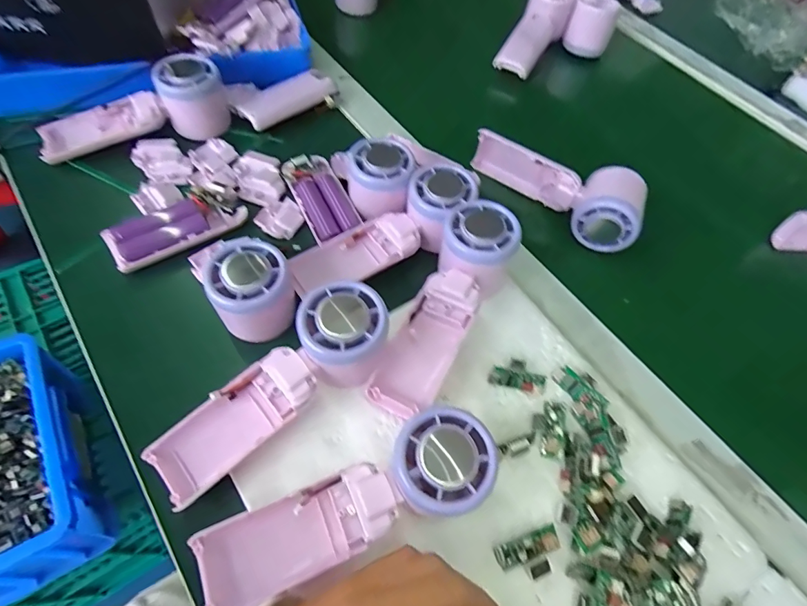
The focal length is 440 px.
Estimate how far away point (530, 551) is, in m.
0.256
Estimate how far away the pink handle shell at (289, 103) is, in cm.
45.4
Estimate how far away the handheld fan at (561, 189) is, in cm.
41.5
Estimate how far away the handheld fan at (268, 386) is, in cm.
28.3
